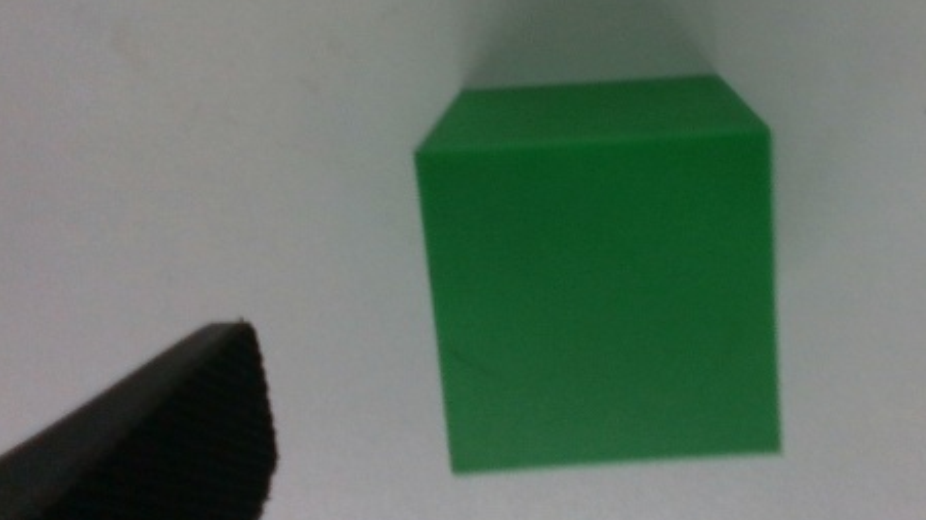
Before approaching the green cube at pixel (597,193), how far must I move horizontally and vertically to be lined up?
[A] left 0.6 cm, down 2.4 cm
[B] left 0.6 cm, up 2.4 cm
B
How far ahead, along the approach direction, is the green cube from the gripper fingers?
1.9 cm
